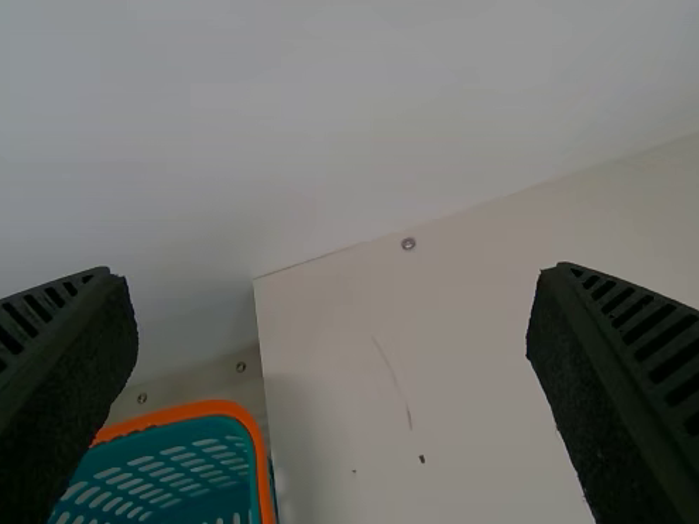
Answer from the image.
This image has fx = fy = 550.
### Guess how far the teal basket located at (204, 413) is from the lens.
approximately 49 cm

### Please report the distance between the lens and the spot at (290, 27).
approximately 37 cm

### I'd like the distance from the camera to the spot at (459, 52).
approximately 41 cm

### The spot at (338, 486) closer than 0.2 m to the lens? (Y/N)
N

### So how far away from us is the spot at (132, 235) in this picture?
approximately 50 cm

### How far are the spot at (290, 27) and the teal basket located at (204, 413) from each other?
approximately 32 cm

